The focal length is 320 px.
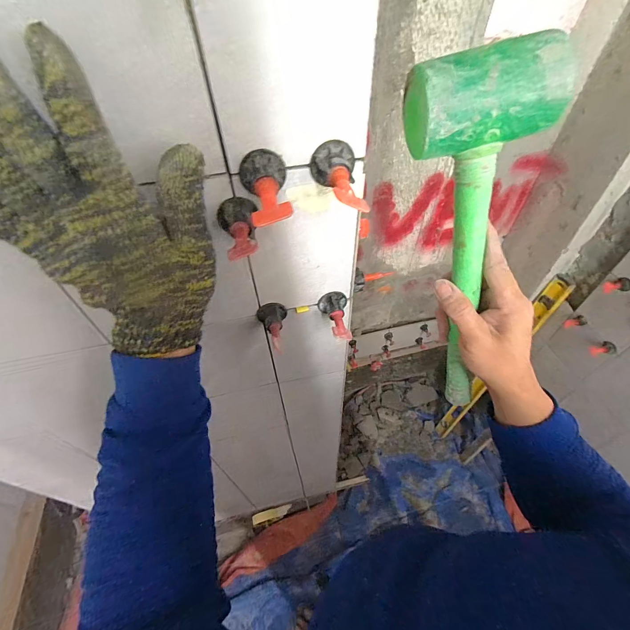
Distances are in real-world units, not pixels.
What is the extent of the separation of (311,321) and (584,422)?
1084 mm

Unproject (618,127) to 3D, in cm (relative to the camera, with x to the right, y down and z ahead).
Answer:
(64.2, -39.5, 68.1)

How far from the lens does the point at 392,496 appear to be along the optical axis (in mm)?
1433

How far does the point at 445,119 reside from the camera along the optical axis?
0.678 ft

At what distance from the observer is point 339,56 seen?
7.44 inches

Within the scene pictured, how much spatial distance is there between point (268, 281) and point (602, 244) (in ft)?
3.118

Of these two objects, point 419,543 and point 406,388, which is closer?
point 419,543

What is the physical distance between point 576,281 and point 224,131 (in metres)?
1.072

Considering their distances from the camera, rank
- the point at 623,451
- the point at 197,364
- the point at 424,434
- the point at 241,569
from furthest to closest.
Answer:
1. the point at 424,434
2. the point at 241,569
3. the point at 623,451
4. the point at 197,364

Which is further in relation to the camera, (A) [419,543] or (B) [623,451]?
(A) [419,543]

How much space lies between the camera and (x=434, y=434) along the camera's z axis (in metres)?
1.580

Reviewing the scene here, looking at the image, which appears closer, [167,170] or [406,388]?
[167,170]

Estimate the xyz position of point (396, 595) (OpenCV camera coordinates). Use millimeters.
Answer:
(324, 1121, 1286)

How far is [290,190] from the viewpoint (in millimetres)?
242

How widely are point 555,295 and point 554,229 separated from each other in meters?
0.217

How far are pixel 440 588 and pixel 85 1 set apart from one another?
180.7cm

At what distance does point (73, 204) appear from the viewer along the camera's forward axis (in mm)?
184

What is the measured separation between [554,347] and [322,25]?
1140mm

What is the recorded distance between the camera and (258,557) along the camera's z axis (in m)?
1.224

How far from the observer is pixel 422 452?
5.075 ft

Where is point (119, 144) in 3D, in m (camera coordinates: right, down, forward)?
(-0.118, -0.103, 0.194)

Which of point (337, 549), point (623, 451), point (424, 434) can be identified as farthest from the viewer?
point (424, 434)

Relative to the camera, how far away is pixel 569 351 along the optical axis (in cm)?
96.1
